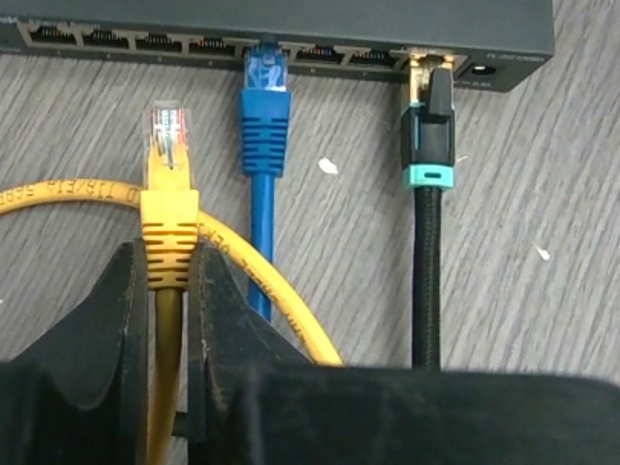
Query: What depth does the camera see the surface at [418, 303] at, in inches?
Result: 6.8 inches
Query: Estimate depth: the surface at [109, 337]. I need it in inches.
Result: 3.5 inches
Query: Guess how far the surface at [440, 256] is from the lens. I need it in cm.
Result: 17.7 centimeters
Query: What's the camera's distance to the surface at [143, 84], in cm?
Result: 18.2 centimeters
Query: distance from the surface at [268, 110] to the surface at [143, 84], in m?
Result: 0.040 meters
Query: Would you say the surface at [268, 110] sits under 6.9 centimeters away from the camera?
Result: no
